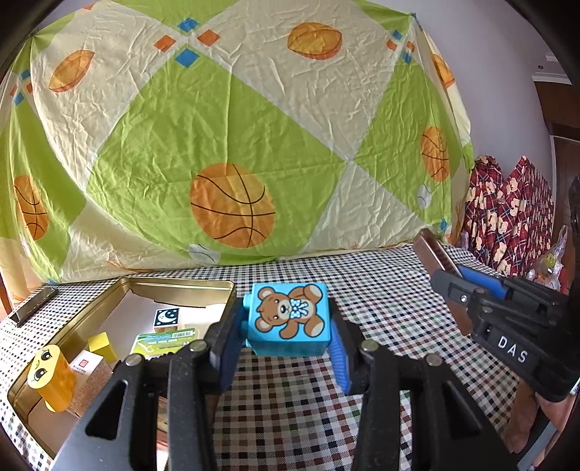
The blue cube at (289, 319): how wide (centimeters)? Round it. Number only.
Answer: 4
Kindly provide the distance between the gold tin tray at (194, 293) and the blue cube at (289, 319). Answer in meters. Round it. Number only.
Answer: 0.23
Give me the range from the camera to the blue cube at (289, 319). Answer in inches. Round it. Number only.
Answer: 4
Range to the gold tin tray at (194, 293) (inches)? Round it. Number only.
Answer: 11
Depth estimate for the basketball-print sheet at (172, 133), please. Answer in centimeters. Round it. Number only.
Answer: 31
